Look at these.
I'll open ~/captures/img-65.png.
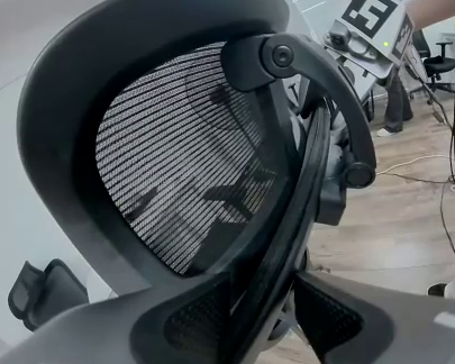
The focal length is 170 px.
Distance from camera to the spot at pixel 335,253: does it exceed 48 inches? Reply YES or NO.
NO
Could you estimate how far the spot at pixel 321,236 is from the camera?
38.4 inches
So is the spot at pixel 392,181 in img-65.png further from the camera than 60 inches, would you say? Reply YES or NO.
NO
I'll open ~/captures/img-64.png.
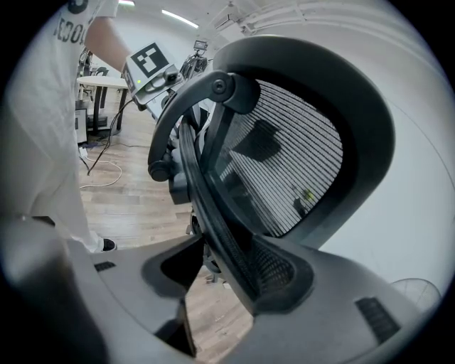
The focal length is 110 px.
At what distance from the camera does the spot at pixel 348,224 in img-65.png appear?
35.5 inches
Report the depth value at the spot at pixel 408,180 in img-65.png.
30.4 inches
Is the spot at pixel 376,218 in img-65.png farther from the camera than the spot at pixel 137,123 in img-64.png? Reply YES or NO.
NO
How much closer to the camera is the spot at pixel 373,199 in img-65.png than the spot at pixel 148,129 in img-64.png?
26.3 inches
